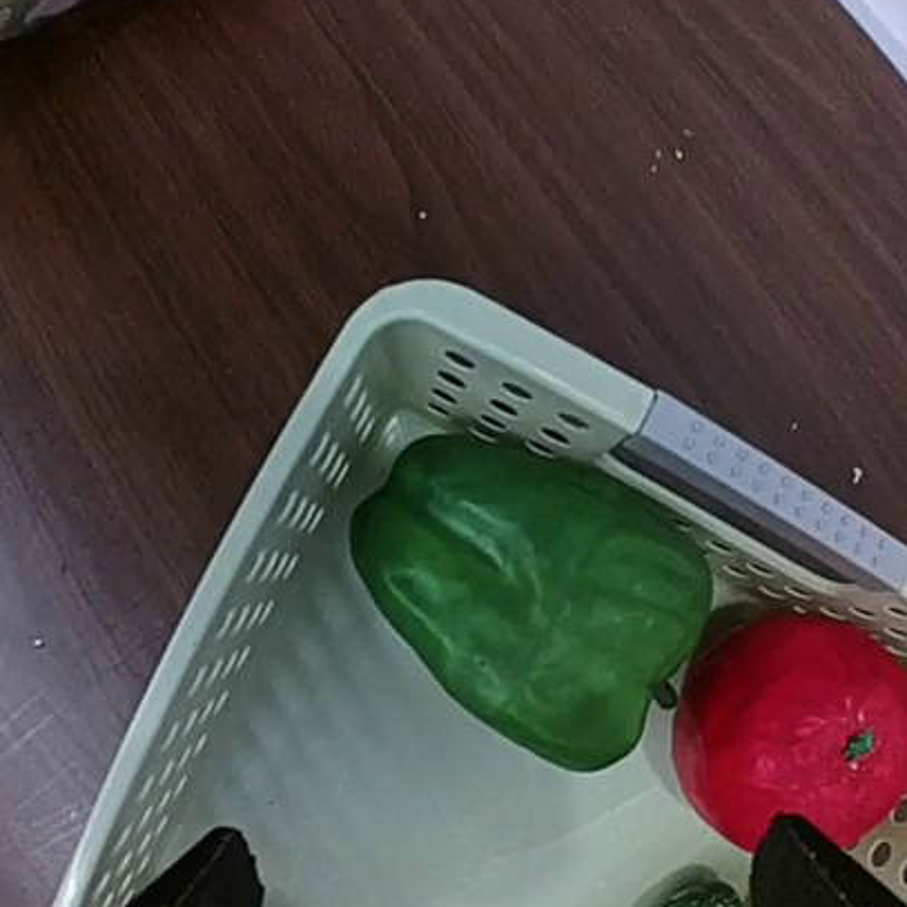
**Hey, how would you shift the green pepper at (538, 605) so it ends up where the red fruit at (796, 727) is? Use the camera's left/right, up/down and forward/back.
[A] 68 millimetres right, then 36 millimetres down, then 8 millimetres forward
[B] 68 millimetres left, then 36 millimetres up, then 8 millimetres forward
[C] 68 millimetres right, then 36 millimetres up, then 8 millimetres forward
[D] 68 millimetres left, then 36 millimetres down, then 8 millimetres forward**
A

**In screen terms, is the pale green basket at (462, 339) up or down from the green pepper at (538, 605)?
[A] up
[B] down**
A

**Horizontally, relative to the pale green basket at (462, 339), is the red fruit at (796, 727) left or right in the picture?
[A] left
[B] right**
B

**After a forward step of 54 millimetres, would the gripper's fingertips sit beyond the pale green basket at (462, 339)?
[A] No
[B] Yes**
A

